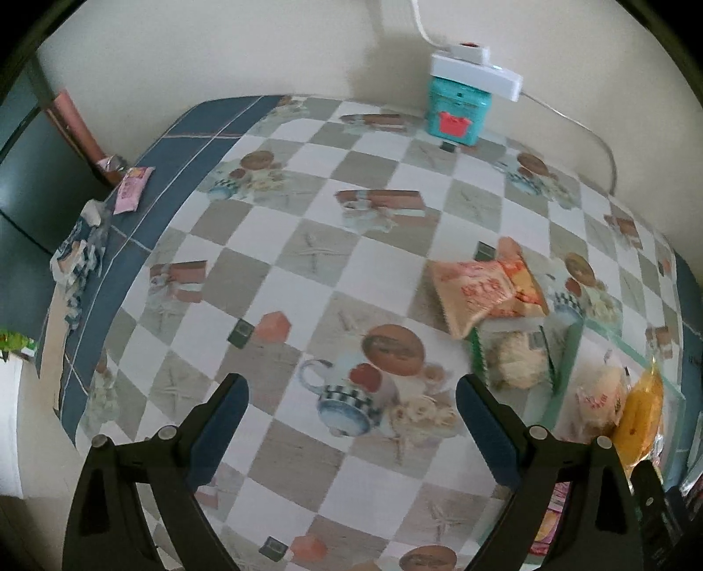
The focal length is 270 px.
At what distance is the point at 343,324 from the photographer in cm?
22.7

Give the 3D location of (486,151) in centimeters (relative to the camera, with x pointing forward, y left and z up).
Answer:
(30.1, -19.0, 21.1)

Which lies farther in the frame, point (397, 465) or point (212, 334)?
point (212, 334)

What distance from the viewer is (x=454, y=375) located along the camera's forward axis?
20.5cm

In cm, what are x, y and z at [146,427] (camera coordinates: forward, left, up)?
(19.7, 21.2, -13.0)

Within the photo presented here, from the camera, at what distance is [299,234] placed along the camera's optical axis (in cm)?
26.3

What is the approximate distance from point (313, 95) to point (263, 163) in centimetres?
20.1

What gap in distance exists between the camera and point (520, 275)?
7.72 inches

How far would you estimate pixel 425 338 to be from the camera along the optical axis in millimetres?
218

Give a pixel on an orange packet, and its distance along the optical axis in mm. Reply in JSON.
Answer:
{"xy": [483, 289], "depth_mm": 190}

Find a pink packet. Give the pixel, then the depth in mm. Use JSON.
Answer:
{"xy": [131, 188], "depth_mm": 296}

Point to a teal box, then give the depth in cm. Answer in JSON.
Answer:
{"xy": [457, 114], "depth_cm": 26.2}

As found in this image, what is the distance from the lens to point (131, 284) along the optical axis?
0.853 ft

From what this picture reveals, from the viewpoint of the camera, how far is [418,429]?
0.627 feet

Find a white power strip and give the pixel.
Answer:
(476, 72)

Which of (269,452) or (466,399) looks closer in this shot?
(466,399)

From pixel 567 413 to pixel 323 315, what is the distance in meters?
0.229

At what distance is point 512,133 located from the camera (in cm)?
30.4

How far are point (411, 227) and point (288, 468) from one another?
0.249 metres

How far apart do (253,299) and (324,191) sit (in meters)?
0.142

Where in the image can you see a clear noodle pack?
(517, 360)

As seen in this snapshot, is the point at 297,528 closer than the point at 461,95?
Yes
